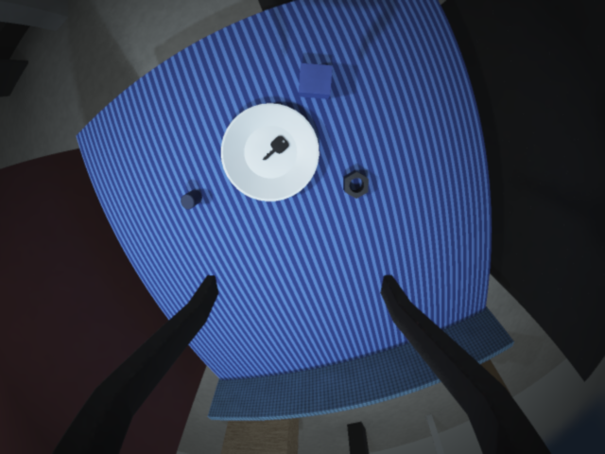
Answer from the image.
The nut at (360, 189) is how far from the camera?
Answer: Approximately 39.0 cm.
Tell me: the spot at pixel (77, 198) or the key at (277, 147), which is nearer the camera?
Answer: The key at (277, 147).
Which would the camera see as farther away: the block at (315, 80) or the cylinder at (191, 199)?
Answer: The cylinder.
